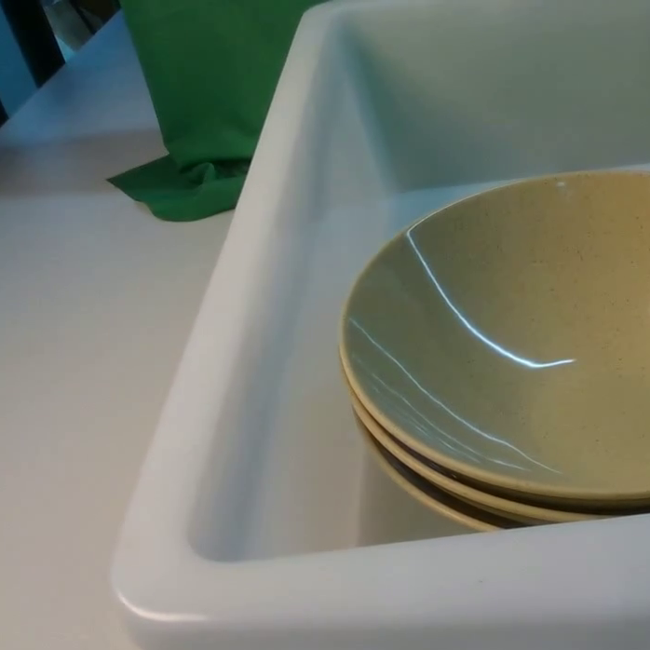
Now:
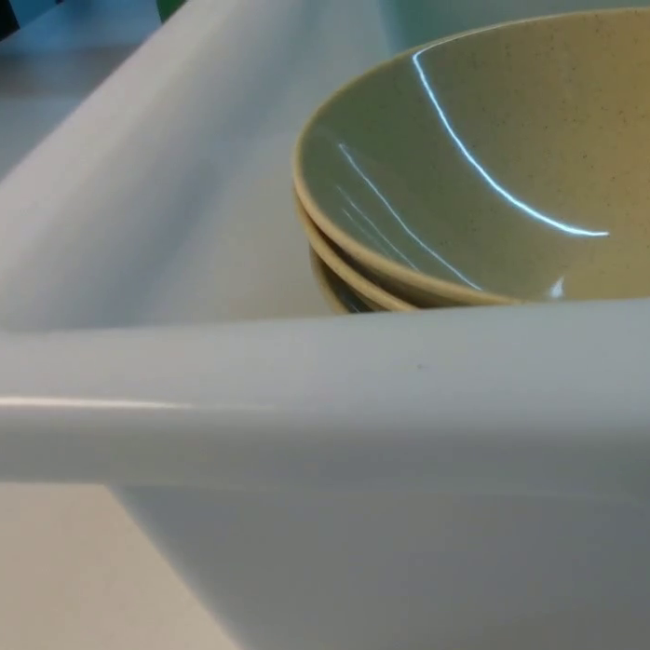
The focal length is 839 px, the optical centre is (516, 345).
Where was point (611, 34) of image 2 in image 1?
[567, 194]
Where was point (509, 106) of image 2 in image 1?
[490, 257]
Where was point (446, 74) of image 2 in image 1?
[437, 239]
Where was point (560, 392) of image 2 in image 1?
[566, 597]
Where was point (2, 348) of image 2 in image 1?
[220, 578]
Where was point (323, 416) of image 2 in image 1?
[430, 619]
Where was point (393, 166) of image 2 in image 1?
[405, 325]
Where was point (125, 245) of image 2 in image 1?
[244, 454]
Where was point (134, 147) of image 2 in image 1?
[237, 371]
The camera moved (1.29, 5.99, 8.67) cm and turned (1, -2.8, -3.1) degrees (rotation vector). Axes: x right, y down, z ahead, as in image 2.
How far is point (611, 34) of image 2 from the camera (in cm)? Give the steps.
In image 1: (567, 194)
Lens distortion: small
With the camera's turn undone = (567, 194) rotated by (-1, 2.8, 3.1) degrees = (616, 213)
Disparity in y = 213 − 34 = 179 px
Pixels from centre = 213 − 345 = -132 px
Depth = (focal length × move down − pixels from centre × move ahead) / disparity = (839 × 5.99 − (-132) × 8.67) / 179 = (5025.61 − (-1144.44)) / 179 = 6170.05 / 179 = 34.5 cm
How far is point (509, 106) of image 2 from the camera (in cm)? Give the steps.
In image 1: (490, 257)
Lens distortion: small
With the camera's turn undone = (490, 257) rotated by (-1, 2.8, 3.1) degrees = (535, 272)
Disparity in y = 272 − 106 = 166 px
Pixels from centre = 272 − 345 = -73 px
Depth = (focal length × move down − pixels from centre × move ahead) / disparity = (839 × 5.99 − (-73) × 8.67) / 166 = (5025.61 − (-632.91)) / 166 = 5658.52 / 166 = 34.1 cm
